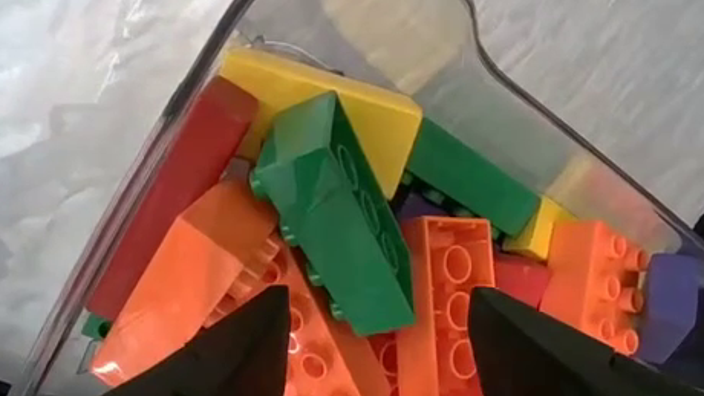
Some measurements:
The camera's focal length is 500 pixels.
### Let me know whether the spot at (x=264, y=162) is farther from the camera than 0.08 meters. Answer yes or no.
Yes.

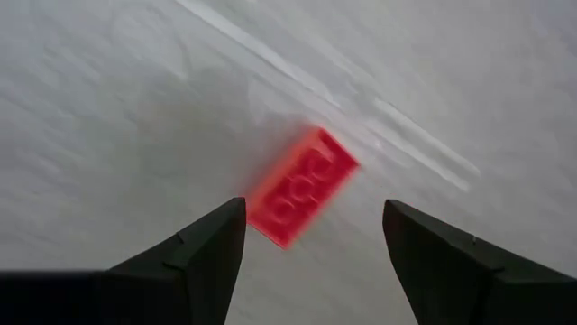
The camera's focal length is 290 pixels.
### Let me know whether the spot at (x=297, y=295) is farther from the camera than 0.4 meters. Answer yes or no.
No.

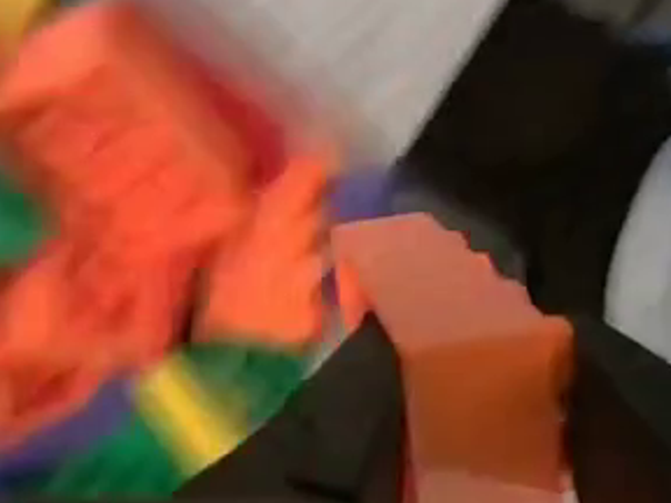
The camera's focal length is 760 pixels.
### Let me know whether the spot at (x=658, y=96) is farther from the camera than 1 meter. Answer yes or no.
No.

